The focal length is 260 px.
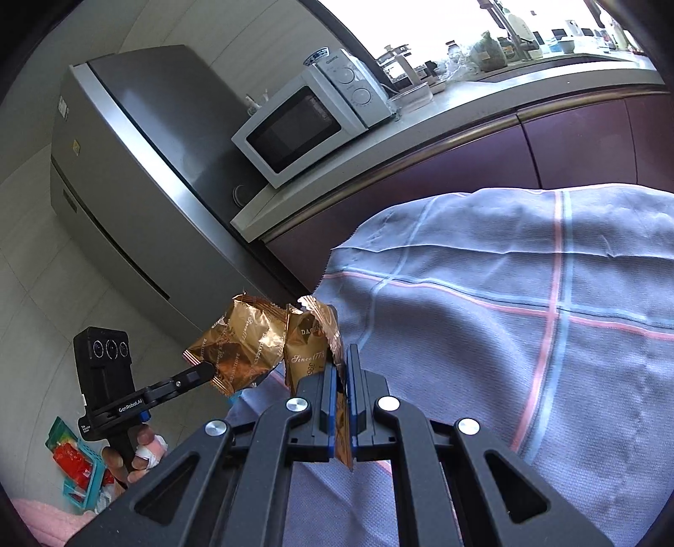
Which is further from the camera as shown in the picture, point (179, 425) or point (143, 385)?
point (179, 425)

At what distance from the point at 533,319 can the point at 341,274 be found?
0.23 metres

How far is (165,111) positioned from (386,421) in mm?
977

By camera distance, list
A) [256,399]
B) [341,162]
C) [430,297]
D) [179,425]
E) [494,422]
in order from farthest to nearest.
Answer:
[179,425] → [341,162] → [256,399] → [430,297] → [494,422]

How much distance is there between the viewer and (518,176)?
40.4cm

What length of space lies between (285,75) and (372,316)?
1.08 m

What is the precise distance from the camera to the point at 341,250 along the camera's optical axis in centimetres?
35.6

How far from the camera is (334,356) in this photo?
11.3 cm

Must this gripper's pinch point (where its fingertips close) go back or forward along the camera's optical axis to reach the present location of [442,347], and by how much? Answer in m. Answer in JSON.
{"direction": "forward", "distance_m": 0.054}

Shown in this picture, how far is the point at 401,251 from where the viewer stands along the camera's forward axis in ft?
0.93

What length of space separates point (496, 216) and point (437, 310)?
124 millimetres

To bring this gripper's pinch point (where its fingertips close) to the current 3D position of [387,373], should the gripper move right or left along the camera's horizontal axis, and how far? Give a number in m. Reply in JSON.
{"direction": "right", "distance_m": 0.039}

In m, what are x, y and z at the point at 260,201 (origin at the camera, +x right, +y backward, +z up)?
(-0.251, -0.774, 0.289)

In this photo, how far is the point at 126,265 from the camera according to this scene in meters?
0.82

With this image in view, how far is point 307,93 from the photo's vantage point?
536 mm

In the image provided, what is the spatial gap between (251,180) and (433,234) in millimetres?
758

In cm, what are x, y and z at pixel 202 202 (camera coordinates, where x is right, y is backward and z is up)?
(-38.8, -63.2, 25.4)

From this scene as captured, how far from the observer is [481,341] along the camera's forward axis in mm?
157

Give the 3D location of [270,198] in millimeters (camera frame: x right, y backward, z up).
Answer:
(-233, -821, 315)

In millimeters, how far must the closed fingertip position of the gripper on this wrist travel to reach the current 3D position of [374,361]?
98

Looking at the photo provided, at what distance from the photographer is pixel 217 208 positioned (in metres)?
0.67

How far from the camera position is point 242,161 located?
792 millimetres

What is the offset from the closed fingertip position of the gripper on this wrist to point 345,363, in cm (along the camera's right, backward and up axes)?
(0.2, 1.4, 0.3)

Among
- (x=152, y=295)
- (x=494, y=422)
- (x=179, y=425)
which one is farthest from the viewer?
(x=179, y=425)

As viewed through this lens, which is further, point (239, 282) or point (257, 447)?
point (239, 282)

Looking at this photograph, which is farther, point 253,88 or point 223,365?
point 253,88

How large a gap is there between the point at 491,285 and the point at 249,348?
0.21 meters
